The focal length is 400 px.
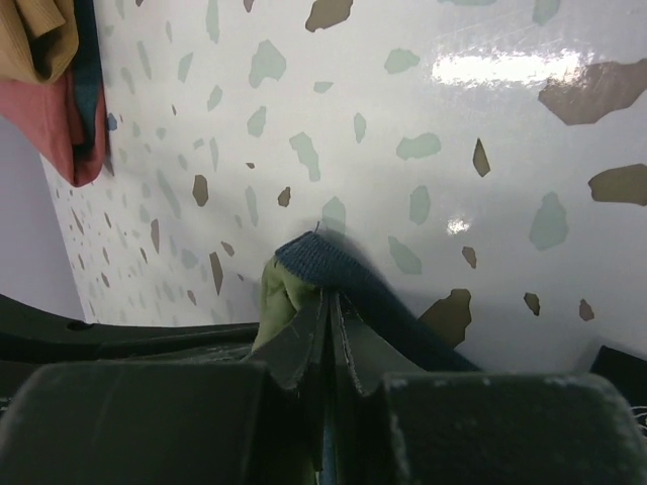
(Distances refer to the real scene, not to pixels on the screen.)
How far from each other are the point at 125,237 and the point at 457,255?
0.274 meters

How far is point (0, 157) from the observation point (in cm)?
43.1

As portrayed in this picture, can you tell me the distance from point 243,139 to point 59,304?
0.482 m

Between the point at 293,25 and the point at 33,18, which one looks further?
the point at 33,18

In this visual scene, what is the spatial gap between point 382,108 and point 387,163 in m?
0.016

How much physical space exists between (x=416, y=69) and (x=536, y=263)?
0.059 m

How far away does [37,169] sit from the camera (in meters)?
0.443

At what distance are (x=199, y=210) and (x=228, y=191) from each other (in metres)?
0.034

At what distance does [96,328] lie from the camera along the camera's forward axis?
15.0 centimetres

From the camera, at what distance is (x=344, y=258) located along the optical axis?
0.138 metres

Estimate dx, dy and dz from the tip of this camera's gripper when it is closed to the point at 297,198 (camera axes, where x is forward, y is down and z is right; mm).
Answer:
(3, -37, -12)

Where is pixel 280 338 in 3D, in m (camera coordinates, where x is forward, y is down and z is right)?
(0.093, 0.021, -0.012)

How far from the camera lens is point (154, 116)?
21.5 cm

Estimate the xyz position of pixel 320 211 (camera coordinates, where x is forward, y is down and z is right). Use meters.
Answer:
(0.145, -0.013, -0.004)

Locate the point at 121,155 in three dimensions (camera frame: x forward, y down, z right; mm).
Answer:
(263, -62, -140)

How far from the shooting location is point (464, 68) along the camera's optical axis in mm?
95

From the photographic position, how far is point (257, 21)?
139 mm

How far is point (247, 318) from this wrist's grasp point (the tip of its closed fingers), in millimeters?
74

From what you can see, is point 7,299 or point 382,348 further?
point 7,299

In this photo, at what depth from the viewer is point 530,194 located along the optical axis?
0.307 ft

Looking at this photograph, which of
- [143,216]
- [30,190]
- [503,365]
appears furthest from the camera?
[30,190]

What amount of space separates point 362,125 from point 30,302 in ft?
1.789

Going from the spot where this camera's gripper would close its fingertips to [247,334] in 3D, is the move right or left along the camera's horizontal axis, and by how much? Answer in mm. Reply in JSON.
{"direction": "left", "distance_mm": 30}

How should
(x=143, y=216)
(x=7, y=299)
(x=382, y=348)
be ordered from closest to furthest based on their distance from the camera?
(x=382, y=348) < (x=7, y=299) < (x=143, y=216)

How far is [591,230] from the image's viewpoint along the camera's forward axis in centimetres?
8.7

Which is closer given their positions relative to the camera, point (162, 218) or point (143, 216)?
point (162, 218)

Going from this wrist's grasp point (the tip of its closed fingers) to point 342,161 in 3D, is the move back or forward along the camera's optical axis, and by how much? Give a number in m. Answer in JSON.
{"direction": "back", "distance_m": 0.018}
